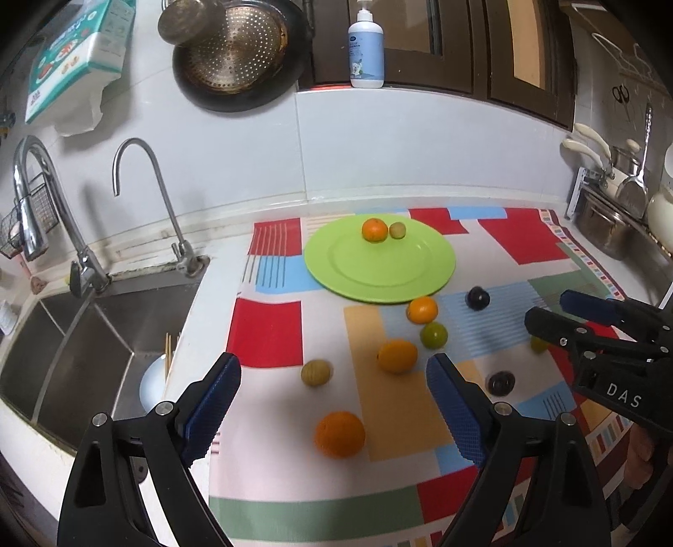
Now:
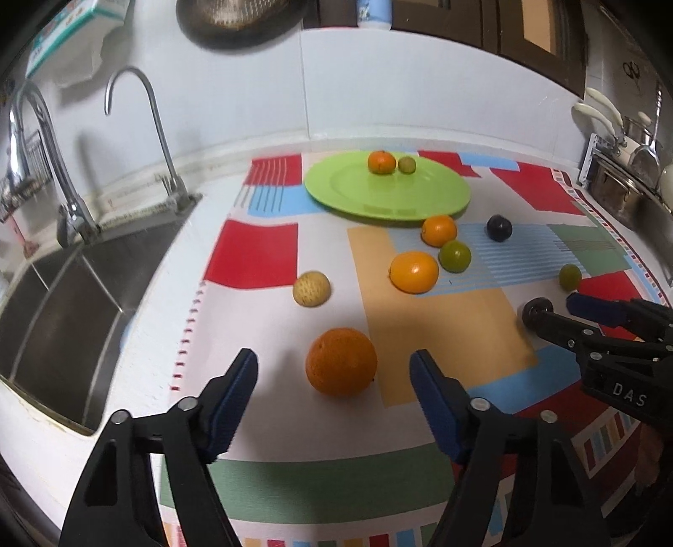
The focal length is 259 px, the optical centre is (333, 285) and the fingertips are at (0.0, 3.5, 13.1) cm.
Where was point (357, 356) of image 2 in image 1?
[351, 434]
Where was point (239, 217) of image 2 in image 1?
[249, 295]
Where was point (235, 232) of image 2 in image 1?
[246, 311]
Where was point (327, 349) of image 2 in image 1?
[329, 429]
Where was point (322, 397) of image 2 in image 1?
[325, 457]
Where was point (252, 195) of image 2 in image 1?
[257, 266]
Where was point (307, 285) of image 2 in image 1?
[312, 373]
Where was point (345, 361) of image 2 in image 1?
[342, 438]
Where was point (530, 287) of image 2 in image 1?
[501, 355]
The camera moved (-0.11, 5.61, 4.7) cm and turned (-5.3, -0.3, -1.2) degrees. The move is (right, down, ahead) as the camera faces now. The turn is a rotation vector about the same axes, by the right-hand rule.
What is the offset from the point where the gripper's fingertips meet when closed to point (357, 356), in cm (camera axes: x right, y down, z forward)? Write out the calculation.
Same point in image 1: (351, 434)
Lens distortion: too large to triangulate
Estimated depth ≈ 12.7 cm
Right of the camera = (x - centre x) · depth / focal length = (357 - 333) · 12.7 / 259 = 1.2 cm
Down from the camera = (y - centre y) · depth / focal length = (356 - 285) · 12.7 / 259 = 3.5 cm
Offset = (right, down, depth) - fingertips = (1.2, 3.5, 12.7) - (0.0, 3.5, 13.1) = (1.2, 0.0, -0.4) cm
Between the fingers? yes
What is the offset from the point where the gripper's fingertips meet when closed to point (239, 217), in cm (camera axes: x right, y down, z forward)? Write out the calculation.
Same point in image 1: (249, 295)
Lens distortion: too large to triangulate
Estimated depth ≈ 26.7 cm
Right of the camera ≈ -10.4 cm
Down from the camera ≈ -7.5 cm
Offset = (right, down, depth) - fingertips = (-10.4, -7.5, 26.7) - (0.0, 3.5, 13.1) = (-10.4, -11.0, 13.6) cm
Between the fingers? no
